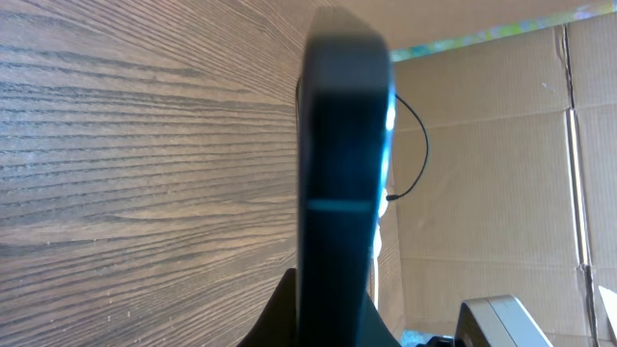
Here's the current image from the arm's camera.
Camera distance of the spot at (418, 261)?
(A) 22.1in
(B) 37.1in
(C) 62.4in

B

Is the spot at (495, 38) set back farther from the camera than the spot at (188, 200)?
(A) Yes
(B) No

A

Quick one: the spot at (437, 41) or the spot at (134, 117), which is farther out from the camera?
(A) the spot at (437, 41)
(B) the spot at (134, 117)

A

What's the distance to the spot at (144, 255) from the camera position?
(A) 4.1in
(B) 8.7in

B

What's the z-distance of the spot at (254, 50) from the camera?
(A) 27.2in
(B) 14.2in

B

